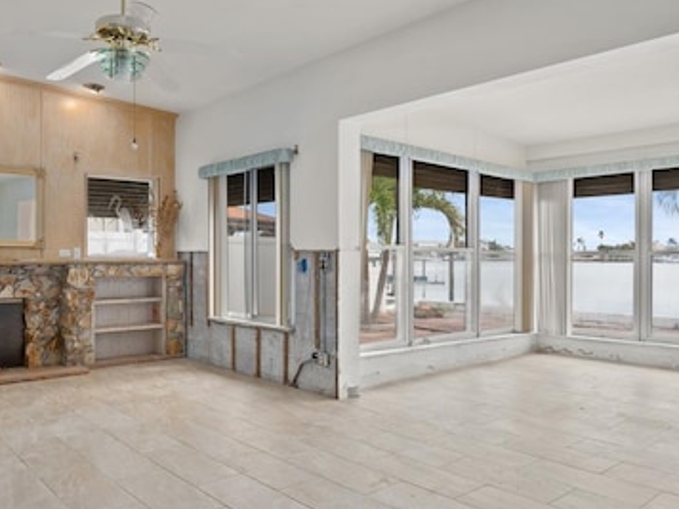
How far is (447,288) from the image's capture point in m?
7.57

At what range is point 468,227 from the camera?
788 cm

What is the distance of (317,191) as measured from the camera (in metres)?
5.56

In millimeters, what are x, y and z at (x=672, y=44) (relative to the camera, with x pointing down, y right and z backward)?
(-1281, 1994, -3851)

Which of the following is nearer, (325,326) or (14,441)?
(14,441)

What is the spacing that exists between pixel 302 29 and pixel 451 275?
13.1 feet

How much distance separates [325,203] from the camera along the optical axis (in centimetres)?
549

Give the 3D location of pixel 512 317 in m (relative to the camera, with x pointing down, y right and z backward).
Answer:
(0.97, 2.51, -8.79)

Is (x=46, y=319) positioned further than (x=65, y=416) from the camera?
Yes

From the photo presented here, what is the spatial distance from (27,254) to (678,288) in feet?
27.1

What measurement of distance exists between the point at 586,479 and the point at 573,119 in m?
5.11

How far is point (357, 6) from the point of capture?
175 inches

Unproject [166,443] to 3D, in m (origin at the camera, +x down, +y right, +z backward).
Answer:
(1.37, -1.25, -3.75)

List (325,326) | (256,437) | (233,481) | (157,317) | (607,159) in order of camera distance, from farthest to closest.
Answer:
(607,159) → (157,317) → (325,326) → (256,437) → (233,481)

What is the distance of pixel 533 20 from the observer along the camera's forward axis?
4.16 meters

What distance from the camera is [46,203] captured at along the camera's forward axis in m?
5.88

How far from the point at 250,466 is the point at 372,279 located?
11.1ft

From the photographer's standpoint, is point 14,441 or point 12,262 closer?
point 14,441

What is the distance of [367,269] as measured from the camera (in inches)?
253

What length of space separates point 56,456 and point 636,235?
25.9 ft

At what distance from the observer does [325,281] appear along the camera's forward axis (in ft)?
17.9

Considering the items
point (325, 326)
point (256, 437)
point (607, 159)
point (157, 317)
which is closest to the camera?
point (256, 437)

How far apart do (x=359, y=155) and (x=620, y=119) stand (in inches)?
150
